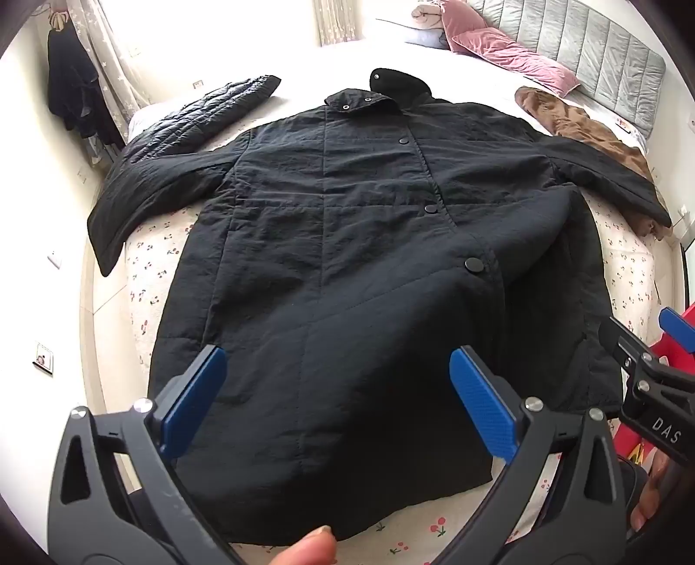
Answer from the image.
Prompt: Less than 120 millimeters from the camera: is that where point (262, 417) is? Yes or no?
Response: no

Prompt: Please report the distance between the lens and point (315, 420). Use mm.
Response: 130 millimeters

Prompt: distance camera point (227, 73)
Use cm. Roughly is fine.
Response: 172 centimeters

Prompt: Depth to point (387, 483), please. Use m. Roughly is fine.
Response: 0.12 meters

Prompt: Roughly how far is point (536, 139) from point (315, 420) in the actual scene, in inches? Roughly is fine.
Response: 24 inches

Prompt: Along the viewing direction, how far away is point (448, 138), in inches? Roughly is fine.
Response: 16 inches

